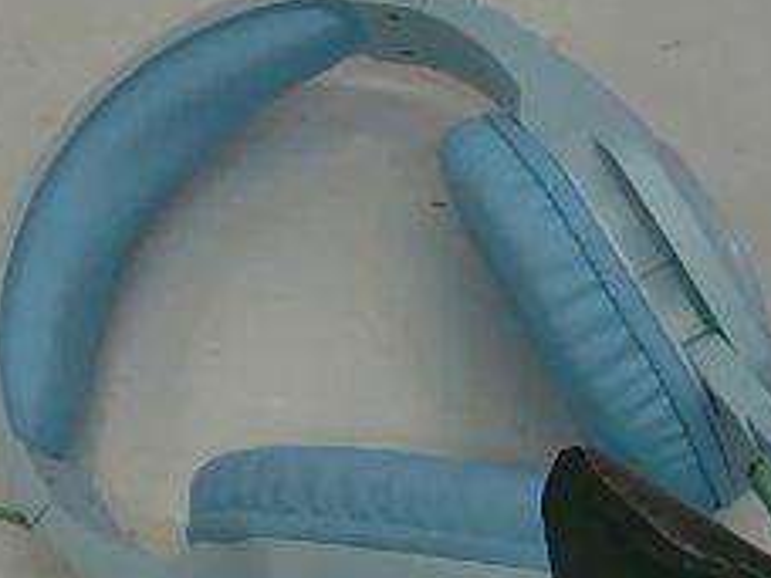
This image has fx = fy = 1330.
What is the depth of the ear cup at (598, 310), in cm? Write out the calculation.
Physical size ≈ 2.6 cm
Edges: (536, 346), (636, 289)
Size in the image = √((636 - 536)² + (346 - 289)²) = 115 px
Distance from the camera = focal length × physical size / size in the image = 1330 × 2.6 / 115 = 30.1 cm
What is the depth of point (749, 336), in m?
0.30
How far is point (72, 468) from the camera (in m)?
0.38
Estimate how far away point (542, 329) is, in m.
0.31
